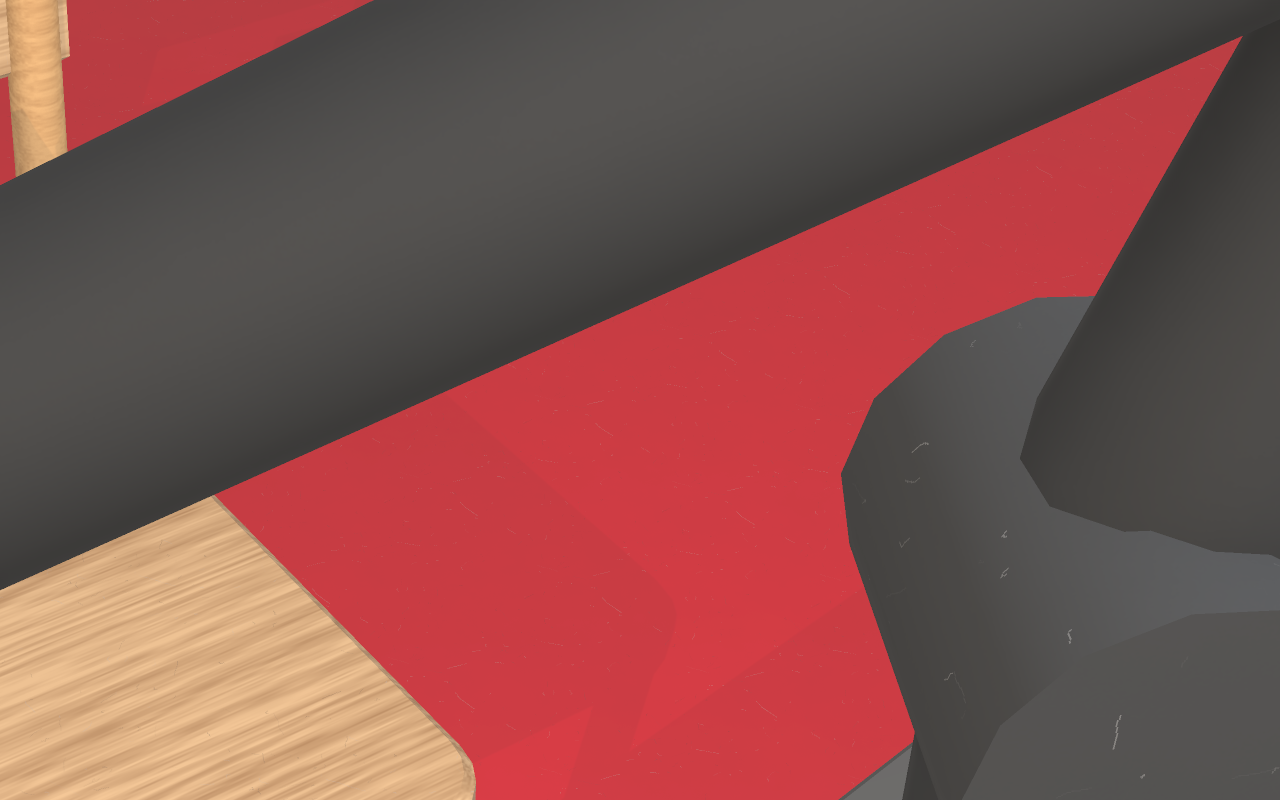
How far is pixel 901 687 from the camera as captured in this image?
425 millimetres

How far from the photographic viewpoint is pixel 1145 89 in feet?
9.297

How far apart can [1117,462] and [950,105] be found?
69 millimetres

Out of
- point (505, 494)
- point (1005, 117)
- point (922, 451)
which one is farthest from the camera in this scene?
point (505, 494)

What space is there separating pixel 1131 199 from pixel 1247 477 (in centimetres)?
232.1

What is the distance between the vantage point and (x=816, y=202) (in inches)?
14.04

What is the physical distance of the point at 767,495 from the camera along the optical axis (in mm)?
2224

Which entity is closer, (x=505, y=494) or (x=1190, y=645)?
(x=1190, y=645)

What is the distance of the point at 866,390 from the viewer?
2.356 m

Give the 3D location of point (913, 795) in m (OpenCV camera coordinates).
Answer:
(0.046, 0.066, 0.442)

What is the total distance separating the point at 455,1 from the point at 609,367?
6.560 ft

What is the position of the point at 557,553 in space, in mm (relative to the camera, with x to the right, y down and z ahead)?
(-67, 124, 2144)

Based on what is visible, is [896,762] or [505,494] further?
[505,494]

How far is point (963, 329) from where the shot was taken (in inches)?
16.99

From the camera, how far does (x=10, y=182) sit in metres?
0.384

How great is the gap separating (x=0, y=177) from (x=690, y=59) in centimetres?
228.0

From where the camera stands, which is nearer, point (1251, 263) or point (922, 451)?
point (1251, 263)

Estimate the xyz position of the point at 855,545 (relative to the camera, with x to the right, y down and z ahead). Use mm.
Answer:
(36, 25, 448)

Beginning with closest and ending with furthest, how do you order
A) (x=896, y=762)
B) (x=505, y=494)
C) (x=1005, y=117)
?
1. (x=1005, y=117)
2. (x=896, y=762)
3. (x=505, y=494)

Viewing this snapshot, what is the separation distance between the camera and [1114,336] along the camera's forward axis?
0.387 metres

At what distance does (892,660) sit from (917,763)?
2.2 cm

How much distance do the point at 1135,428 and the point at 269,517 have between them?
5.946 feet

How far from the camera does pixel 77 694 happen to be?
1314 millimetres
